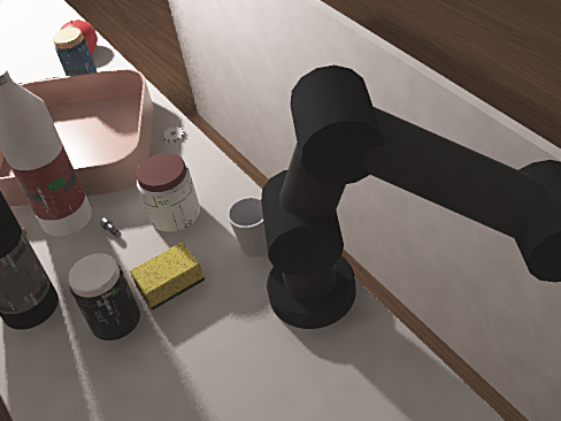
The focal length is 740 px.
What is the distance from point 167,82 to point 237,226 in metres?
1.616

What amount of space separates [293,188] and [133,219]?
44.4 centimetres

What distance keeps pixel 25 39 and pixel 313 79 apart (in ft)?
3.566

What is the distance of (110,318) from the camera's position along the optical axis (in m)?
1.077

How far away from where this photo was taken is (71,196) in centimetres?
124.4

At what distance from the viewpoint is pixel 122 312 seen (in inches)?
42.70

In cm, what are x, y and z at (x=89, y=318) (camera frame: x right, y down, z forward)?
(-27.2, 15.3, 108.0)

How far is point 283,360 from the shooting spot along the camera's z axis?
3.466 feet

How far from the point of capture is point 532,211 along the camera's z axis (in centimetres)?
84.6

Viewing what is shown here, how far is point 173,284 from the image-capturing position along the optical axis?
3.741 ft

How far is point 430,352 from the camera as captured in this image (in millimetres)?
1033

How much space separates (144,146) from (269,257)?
1.599 ft

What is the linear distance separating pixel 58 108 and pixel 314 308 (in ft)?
2.524

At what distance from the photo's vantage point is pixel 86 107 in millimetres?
1526

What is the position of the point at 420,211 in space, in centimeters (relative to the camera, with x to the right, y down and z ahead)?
(29.1, 0.1, 154.1)

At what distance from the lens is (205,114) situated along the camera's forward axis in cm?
243.4

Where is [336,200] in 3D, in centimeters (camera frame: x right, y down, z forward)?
(7.1, -1.3, 95.0)
